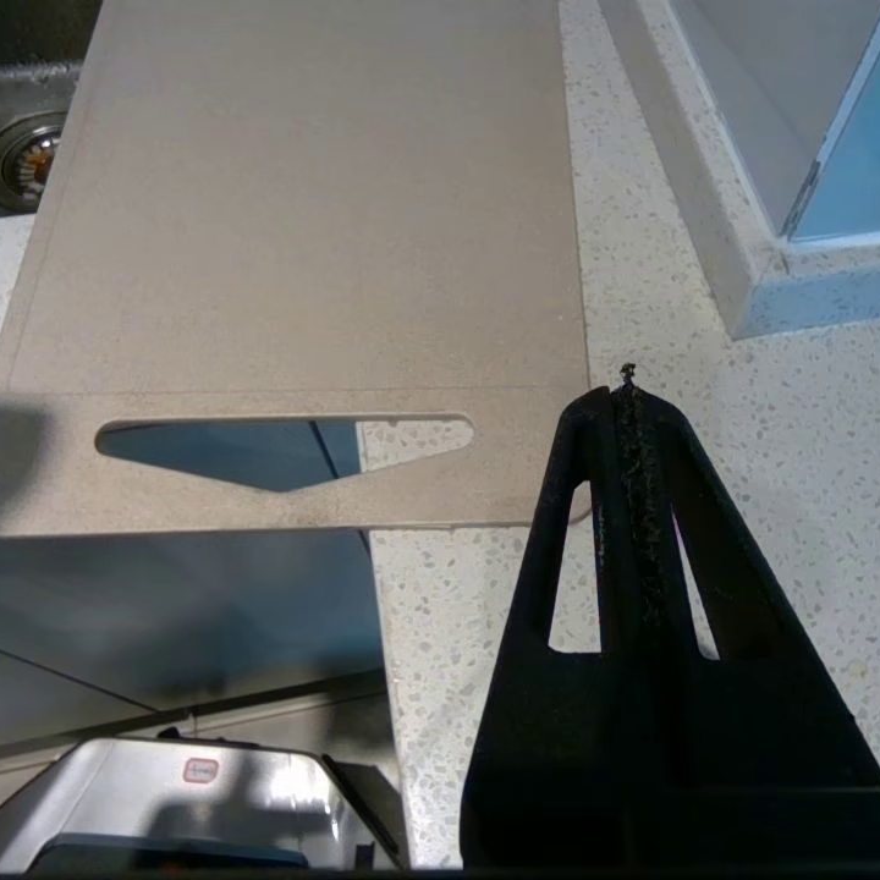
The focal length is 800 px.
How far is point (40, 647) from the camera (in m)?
0.658
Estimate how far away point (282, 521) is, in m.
0.302
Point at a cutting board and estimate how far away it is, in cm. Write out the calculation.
Location: (301, 260)
Edges: (22, 268), (577, 268)
Size in pixels = 577 - 22 = 555 px
Actual size: about 24.7 cm
Depth = focal length * actual size / size in pixels = 800 * 24.7 / 555 = 35.6 cm
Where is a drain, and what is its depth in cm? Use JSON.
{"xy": [18, 154], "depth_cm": 65.6}
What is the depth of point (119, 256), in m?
0.357
